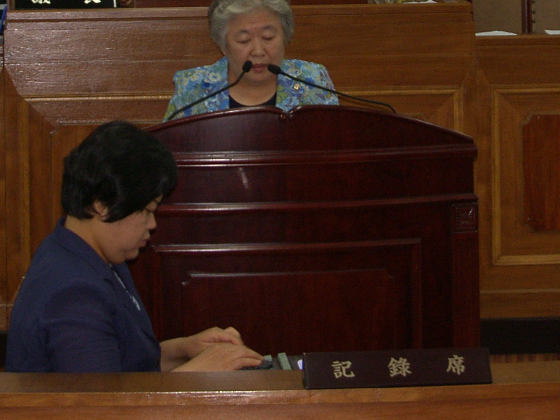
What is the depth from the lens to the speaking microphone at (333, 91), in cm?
688.0
